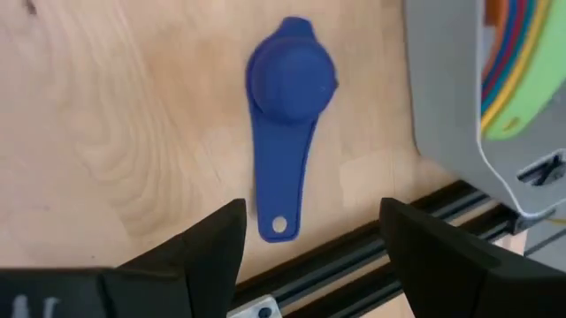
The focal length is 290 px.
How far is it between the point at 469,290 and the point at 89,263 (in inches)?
7.25

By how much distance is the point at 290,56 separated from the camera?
5.62 inches

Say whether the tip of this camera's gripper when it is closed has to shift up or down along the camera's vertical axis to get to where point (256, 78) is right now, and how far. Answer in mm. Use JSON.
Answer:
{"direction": "up", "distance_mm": 62}

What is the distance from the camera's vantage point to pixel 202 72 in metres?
0.149

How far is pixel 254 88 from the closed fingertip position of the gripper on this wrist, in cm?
7.7

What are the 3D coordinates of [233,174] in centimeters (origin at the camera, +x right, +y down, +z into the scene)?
(-3.1, 0.9, 17.5)

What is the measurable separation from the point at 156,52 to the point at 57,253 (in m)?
0.121

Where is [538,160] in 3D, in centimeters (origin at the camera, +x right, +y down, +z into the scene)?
(18.7, 0.0, 20.9)

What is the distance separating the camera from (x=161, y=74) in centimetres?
14.3

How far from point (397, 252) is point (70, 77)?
0.509 feet

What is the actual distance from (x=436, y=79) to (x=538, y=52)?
0.152 ft

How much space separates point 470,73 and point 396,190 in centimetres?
10.9

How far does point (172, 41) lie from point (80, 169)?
7.9 cm

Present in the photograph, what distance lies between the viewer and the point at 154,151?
15.4 cm

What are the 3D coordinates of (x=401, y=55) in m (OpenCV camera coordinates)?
(0.078, -0.070, 0.190)

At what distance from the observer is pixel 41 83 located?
0.126 meters

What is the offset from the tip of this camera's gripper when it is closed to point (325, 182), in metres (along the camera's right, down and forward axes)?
(0.019, -0.003, 0.093)

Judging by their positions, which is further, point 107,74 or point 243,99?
point 243,99

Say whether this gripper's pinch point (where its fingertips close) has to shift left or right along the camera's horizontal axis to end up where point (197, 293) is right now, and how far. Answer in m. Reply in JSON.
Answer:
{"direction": "left", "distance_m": 0.030}

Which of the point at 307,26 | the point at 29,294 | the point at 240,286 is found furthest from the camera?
the point at 240,286

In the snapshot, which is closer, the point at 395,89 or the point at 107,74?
the point at 107,74

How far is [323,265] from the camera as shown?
0.206 m

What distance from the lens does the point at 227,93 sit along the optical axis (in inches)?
6.20

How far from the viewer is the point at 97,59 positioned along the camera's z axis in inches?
5.16

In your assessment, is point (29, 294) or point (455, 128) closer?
point (29, 294)

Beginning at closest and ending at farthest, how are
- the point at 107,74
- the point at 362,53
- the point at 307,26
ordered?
1. the point at 107,74
2. the point at 307,26
3. the point at 362,53

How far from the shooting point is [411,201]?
242mm
